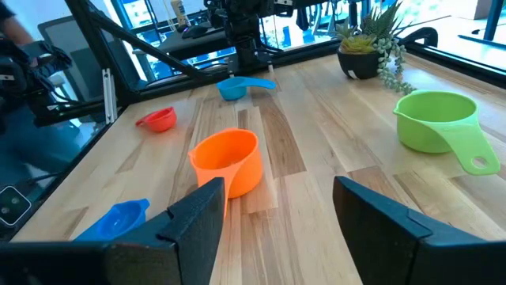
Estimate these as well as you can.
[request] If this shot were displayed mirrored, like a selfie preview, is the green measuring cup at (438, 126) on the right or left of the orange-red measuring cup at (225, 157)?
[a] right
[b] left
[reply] [b]
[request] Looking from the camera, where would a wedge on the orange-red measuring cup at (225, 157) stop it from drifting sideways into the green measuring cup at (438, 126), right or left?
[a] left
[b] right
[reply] [b]
